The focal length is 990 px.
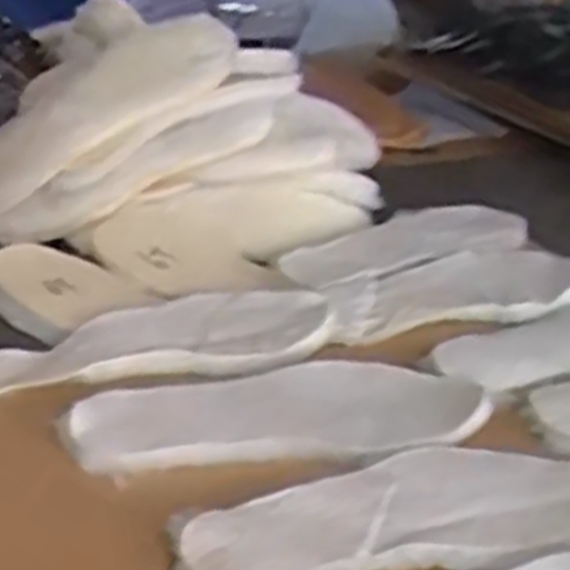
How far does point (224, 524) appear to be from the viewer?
57.1 cm

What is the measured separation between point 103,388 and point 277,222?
30.5 cm

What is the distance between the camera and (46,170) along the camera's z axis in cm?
89.4

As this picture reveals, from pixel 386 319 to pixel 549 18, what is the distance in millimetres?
968

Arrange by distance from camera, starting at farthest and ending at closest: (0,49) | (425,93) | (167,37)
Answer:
1. (425,93)
2. (0,49)
3. (167,37)

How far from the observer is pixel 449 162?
1.315m

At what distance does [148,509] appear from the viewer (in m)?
0.593

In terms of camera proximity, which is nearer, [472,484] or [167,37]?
[472,484]

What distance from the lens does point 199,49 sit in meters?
0.919

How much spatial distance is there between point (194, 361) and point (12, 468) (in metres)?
0.153

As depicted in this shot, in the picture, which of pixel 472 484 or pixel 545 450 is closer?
pixel 472 484

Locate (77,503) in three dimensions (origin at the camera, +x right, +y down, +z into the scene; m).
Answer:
(-0.126, 0.133, 0.609)

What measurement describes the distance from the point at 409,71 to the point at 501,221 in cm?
55.0

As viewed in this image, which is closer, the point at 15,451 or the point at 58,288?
the point at 15,451

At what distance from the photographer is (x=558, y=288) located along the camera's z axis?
844 mm

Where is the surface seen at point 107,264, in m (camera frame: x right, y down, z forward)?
(-0.152, -0.017, 0.865)

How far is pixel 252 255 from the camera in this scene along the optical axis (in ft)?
3.025

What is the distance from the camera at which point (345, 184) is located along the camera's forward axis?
3.294ft

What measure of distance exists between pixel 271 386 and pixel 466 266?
28.0 centimetres

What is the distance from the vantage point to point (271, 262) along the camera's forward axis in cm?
90.8

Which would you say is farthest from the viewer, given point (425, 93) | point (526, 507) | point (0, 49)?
point (425, 93)

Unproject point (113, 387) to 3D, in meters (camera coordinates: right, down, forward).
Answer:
(-0.118, 0.070, 0.688)

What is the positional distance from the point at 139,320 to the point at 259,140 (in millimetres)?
252
